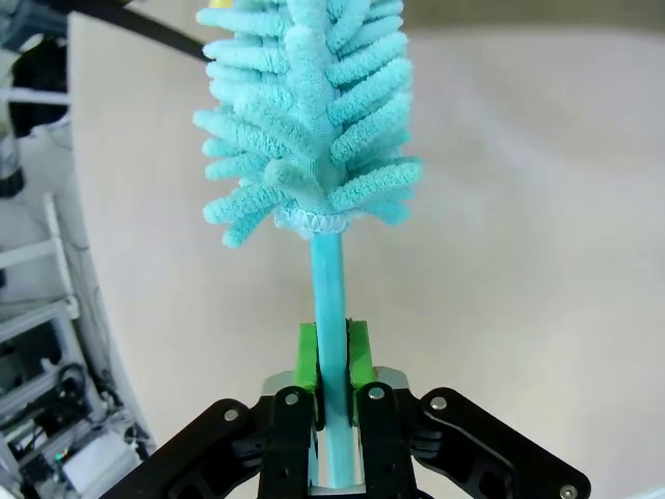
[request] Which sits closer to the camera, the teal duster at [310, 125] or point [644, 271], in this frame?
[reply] The closer one is the teal duster at [310, 125].
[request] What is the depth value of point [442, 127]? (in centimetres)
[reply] Depth: 21.8 centimetres.
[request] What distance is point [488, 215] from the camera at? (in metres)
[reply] About 0.223 metres from the camera.
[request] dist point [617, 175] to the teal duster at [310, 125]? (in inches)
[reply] Best guess: 8.6 inches.
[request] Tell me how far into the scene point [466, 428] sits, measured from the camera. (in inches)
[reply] It's 3.6 inches away.
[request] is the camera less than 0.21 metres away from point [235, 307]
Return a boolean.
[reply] false
